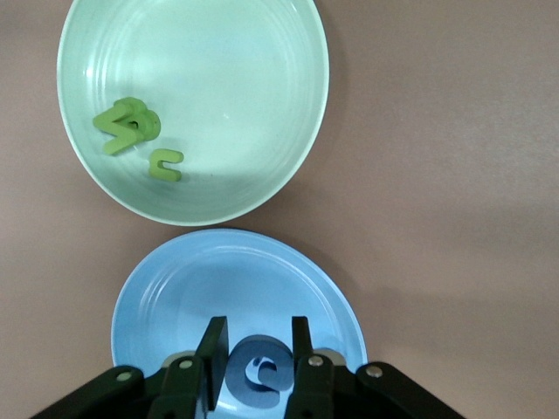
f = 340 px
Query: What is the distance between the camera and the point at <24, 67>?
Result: ~280 millimetres
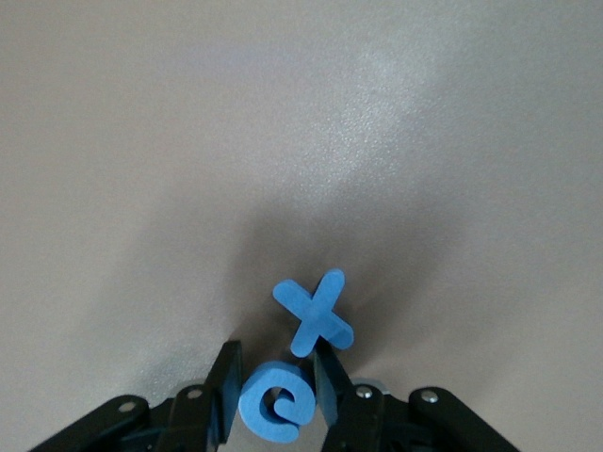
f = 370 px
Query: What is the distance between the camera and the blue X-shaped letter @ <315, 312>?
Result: ~146 millimetres
